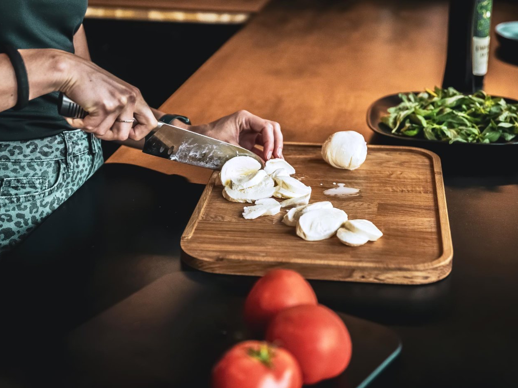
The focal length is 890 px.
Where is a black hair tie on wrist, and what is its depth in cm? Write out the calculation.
Pixel: (19, 75)
Edge pixels: (9, 44), (25, 106)
Apparent size = √((25 − 9)² + (106 − 44)²) = 64 px
Actual size ≈ 7.0 cm
Depth = focal length × actual size ÷ apparent size = 890 × 7.0 ÷ 64 = 97.3 cm
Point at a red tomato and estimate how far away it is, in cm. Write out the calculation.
Pixel: (312, 340)
Edge pixels: (279, 312), (345, 367)
Apparent size = √((345 − 279)² + (367 − 312)²) = 86 px
Actual size ≈ 7.7 cm
Depth = focal length × actual size ÷ apparent size = 890 × 7.7 ÷ 86 = 79.7 cm
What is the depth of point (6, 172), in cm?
118.6
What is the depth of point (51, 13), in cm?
120.8
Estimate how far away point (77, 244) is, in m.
1.07
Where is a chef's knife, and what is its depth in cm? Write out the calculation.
Pixel: (174, 141)
Edge pixels: (57, 107), (260, 162)
Apparent size = √((260 − 57)² + (162 − 107)²) = 210 px
Actual size ≈ 28.0 cm
Depth = focal length × actual size ÷ apparent size = 890 × 28.0 ÷ 210 = 118.7 cm
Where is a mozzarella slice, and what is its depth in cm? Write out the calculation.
Pixel: (250, 192)
Edge pixels: (223, 197), (274, 187)
Apparent size = √((274 − 223)² + (197 − 187)²) = 52 px
Actual size ≈ 6.4 cm
Depth = focal length × actual size ÷ apparent size = 890 × 6.4 ÷ 52 = 109.5 cm
